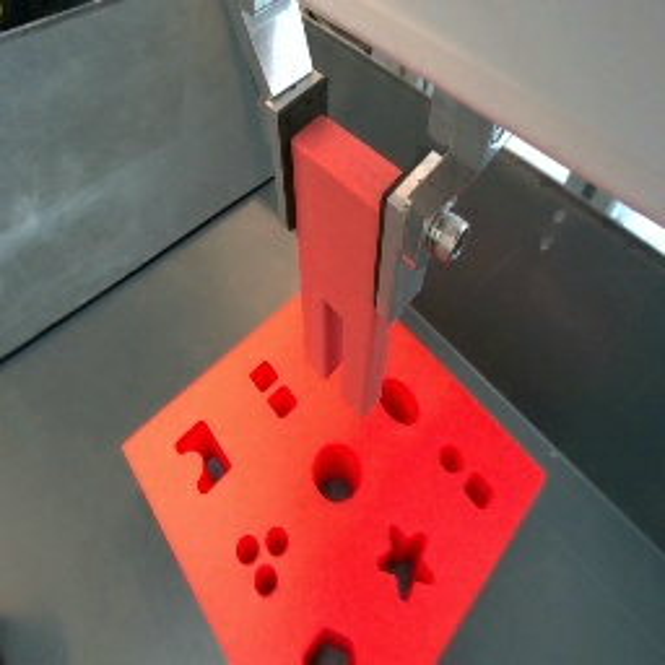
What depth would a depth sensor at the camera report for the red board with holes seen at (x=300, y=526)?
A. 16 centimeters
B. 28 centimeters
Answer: B
